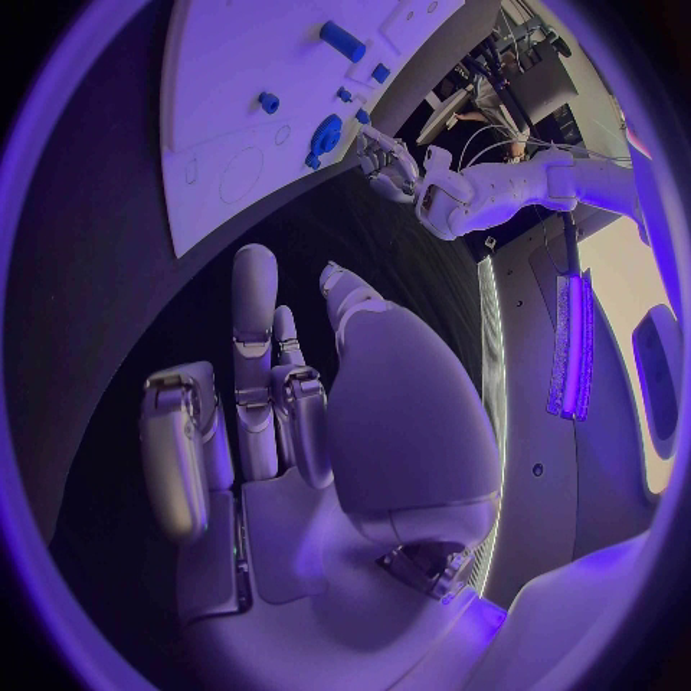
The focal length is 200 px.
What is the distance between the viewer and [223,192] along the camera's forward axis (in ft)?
0.56

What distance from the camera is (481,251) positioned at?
100.44 inches

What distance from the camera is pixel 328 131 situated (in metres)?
0.23

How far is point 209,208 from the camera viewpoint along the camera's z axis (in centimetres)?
16.7

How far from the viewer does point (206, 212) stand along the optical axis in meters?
0.17

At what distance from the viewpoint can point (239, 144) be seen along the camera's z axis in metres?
0.14

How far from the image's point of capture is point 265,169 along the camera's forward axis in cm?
20.3

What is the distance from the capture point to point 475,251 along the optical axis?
259.5cm

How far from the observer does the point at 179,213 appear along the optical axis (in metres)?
0.13
